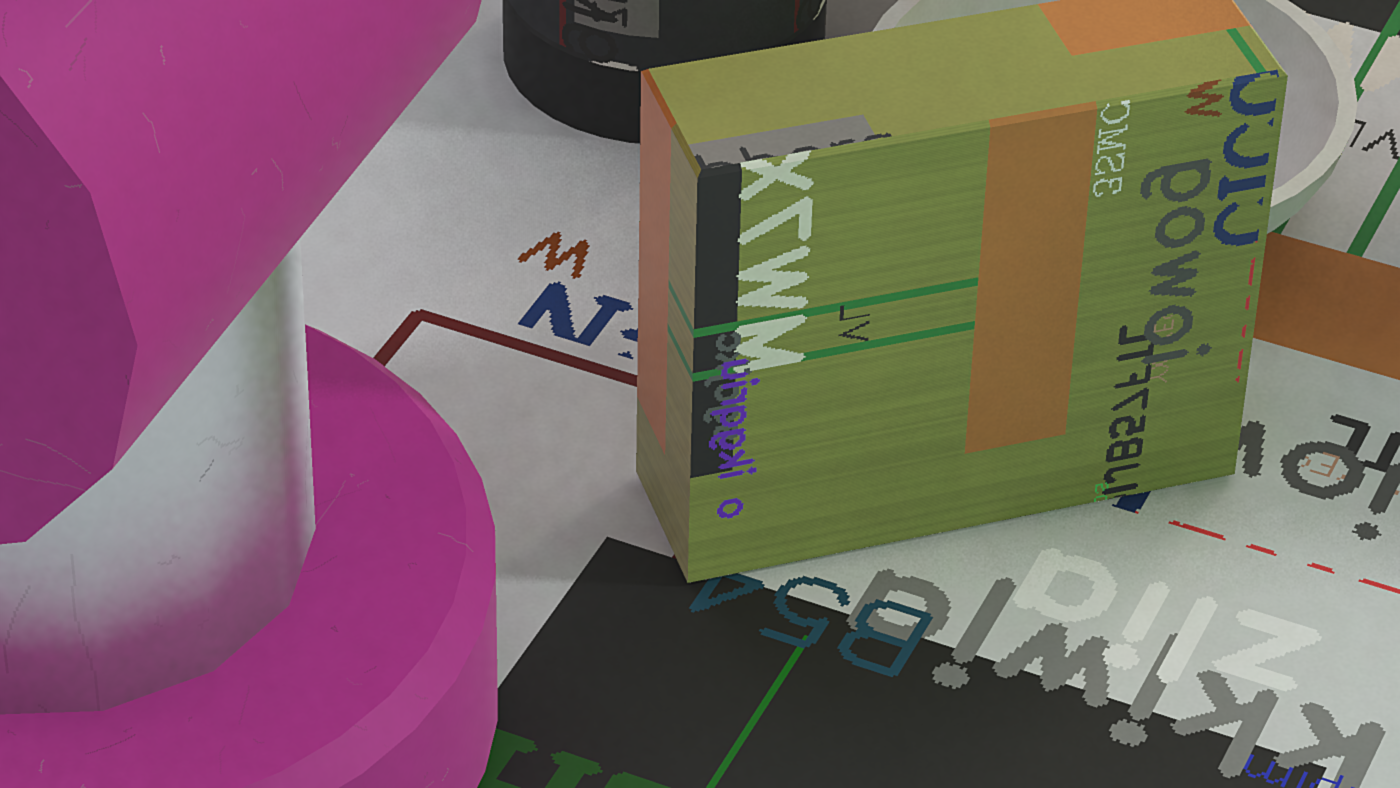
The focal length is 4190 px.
<question>closer to camera: the surface at (64, 81) or the box @ (948, 273)? Return JSON.</question>
<answer>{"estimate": "surface at (64, 81)"}</answer>
<question>What's the camera's distance to the surface at (794, 66)? Use centimeters. Return JSON.</question>
<answer>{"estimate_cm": 59}</answer>
<question>Compute the depth of the surface at (1371, 453) in camera coordinates. Use centimeters. Return JSON.</question>
<answer>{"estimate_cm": 65}</answer>
<question>Give me the range from the camera to the surface at (961, 5). Use centimeters. Return JSON.</question>
<answer>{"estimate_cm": 71}</answer>
<question>What's the length of the vector from the surface at (794, 66) to the box @ (948, 273)? Use centimeters. Return JSON.</question>
<answer>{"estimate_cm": 4}</answer>
<question>how far apart the surface at (765, 743) and the surface at (1371, 453)
Use centimeters. Return JSON.</question>
<answer>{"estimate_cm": 12}</answer>
<question>Estimate, in the real 3D scene, the distance from the surface at (1188, 429) to the surface at (1089, 707). Use centimeters. Return JSON.</question>
<answer>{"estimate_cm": 5}</answer>
<question>Range to the surface at (765, 743)? Use centimeters. Return JSON.</question>
<answer>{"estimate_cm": 60}</answer>
